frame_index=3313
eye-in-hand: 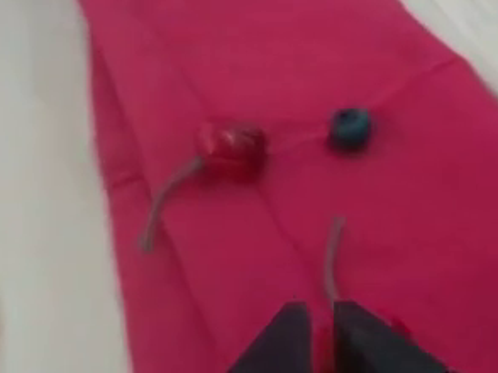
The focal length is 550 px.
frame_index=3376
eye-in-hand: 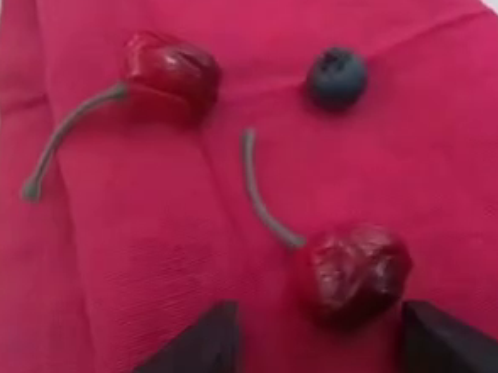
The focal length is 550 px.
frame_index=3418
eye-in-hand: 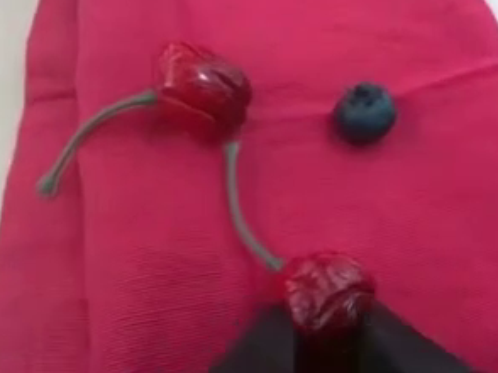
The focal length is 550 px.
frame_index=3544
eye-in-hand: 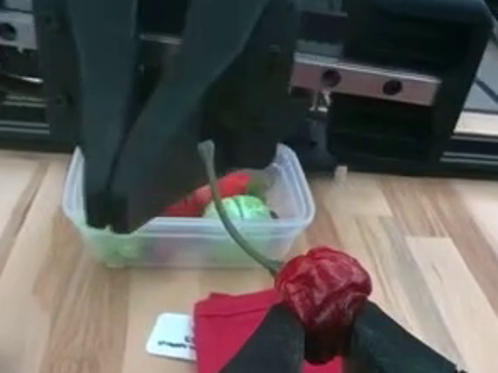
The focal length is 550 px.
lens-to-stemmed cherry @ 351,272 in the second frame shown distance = 4.2 in
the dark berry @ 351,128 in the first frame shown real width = 0.5 in
